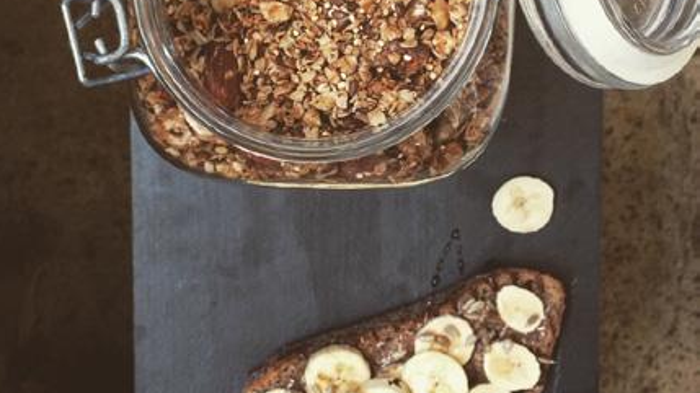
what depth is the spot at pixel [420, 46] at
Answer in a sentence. The estimated depth of the spot at pixel [420, 46] from the camera is 54.8 cm.
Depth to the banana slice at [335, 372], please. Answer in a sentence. The picture puts the banana slice at [335, 372] at a depth of 64.6 cm.
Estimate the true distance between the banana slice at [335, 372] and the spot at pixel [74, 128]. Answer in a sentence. In the real scene, the banana slice at [335, 372] and the spot at pixel [74, 128] are separated by 22.4 cm, point to point.
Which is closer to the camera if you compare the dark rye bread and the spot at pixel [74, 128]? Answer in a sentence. Between the dark rye bread and the spot at pixel [74, 128], the one more in the foreground is the dark rye bread.
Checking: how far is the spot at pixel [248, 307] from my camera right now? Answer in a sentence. Relative to the camera, the spot at pixel [248, 307] sits at a depth of 65.7 cm.
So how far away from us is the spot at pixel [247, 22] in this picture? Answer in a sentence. Along the camera's viewing axis, the spot at pixel [247, 22] is 54.6 cm out.
